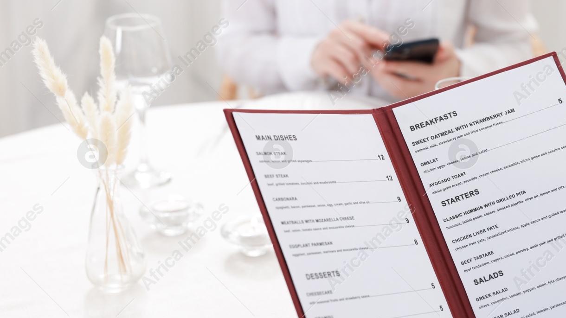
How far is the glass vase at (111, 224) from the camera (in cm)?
85.7
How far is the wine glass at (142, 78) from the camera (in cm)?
114.7
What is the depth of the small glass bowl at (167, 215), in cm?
100.1
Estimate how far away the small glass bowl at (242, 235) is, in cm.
95.6
